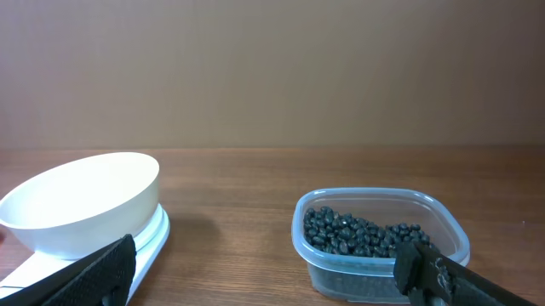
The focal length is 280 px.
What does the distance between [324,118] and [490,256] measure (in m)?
0.37

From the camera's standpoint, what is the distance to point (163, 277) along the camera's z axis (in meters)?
0.32

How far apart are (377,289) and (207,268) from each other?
19.1 centimetres

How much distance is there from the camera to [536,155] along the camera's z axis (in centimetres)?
52.5

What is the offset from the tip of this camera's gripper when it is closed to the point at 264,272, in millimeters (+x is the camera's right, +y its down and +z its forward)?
(-6, 104, 222)

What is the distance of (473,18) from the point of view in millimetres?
481

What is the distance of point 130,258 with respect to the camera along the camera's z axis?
0.299 feet

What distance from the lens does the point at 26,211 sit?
0.31 meters

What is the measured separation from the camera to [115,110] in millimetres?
657

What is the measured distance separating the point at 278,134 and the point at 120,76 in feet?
1.24

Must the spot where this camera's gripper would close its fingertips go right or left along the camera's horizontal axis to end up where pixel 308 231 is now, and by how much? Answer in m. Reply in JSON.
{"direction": "right", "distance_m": 0.040}

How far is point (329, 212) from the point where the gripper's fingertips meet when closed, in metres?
0.23

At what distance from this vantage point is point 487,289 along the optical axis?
6.2cm

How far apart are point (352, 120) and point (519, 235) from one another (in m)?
0.33

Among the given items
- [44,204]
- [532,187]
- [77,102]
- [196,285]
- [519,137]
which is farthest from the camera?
[77,102]

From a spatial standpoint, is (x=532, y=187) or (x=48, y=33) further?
(x=48, y=33)

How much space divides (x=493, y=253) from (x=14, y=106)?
1005mm

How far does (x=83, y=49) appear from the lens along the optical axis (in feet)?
1.97

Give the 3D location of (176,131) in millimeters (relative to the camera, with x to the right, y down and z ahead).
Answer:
(-222, -50, 659)

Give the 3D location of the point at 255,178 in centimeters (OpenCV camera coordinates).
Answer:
(-2.6, 4.9, 51.2)

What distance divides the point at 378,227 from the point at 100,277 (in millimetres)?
296

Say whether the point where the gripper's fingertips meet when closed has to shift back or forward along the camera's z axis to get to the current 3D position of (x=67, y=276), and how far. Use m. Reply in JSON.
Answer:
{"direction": "back", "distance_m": 0.030}

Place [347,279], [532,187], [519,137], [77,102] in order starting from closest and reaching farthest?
[347,279]
[532,187]
[519,137]
[77,102]

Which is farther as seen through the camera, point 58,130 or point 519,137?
point 58,130

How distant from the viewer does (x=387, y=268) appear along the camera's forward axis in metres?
0.23

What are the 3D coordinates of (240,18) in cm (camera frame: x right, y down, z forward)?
(-5.7, -26.0, 53.3)

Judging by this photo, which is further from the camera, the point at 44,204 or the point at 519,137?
the point at 519,137
